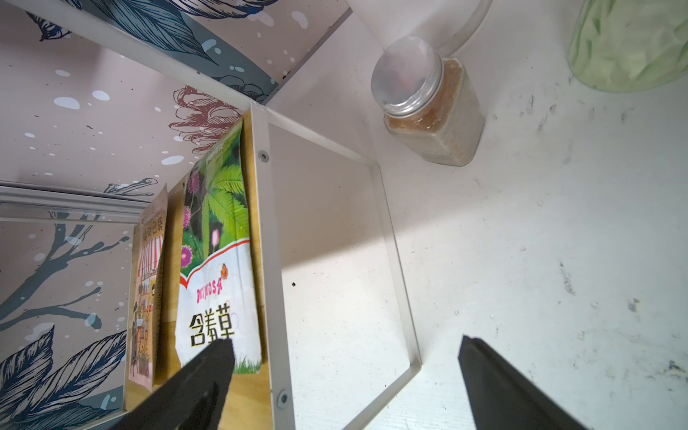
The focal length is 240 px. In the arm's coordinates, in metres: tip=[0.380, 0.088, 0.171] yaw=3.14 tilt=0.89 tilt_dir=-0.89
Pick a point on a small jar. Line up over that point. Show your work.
Small jar: pixel (421, 87)
Where the gripper would land: (455, 300)
Offset right in the image ≈ 0.020 m (measured parallel to the ground, though from here the point appears left of the landing spot)
Offset up in the image ≈ 0.125 m
Image right, in the arm's axes = (cos(yaw), sin(yaw)) = (cos(3.14), sin(3.14)) = (-1.000, 0.002)
Image up, in the arm's axes = (-sin(yaw), cos(yaw)) = (-0.002, -1.000)
Move = offset right × image right + offset up × image up = 0.020 × (-1.000, 0.002) + 0.125 × (-0.002, -1.000) = (-0.020, -0.125) m
Goal = tip + move = (0.380, 0.088) + (-0.020, -0.125) = (0.360, -0.037) m
Length of the move = √((-0.020)² + (-0.125)²) = 0.127 m
Already lined up (within 0.02 m)? 0.127 ≥ 0.02, so no
